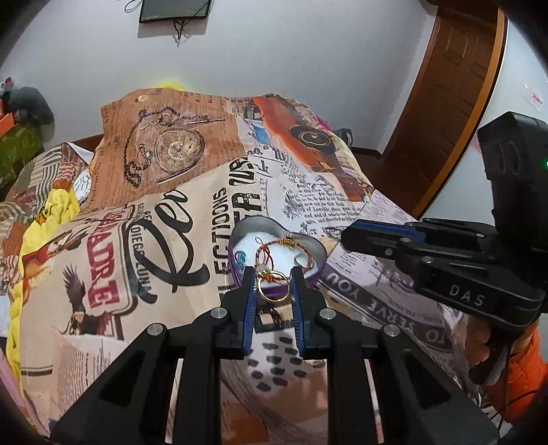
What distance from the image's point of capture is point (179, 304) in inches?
7.21

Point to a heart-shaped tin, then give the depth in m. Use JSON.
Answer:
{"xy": [240, 230], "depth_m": 0.223}

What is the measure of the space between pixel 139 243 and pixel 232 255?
0.381 feet

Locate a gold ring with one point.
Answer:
(273, 291)

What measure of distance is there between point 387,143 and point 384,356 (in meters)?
2.386

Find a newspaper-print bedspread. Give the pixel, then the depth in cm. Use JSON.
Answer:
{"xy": [164, 219], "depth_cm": 24.8}

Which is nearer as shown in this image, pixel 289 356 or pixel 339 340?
pixel 339 340

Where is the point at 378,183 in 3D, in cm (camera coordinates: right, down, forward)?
(94.1, -32.8, 171.5)

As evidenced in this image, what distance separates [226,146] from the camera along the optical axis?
0.454 meters

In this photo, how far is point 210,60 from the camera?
3.179 feet

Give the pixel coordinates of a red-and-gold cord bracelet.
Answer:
(286, 241)

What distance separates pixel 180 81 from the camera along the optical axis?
1.000m

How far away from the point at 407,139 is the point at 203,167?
203.8 cm

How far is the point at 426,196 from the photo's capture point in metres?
1.045

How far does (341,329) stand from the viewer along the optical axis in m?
0.069

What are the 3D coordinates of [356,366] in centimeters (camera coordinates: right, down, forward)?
(2.6, 4.6, 5.0)

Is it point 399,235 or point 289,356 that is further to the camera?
point 289,356

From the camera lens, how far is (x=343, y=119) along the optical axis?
165.3cm

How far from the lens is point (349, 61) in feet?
3.994

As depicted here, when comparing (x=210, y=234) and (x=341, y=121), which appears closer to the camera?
(x=210, y=234)

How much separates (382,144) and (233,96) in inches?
65.51
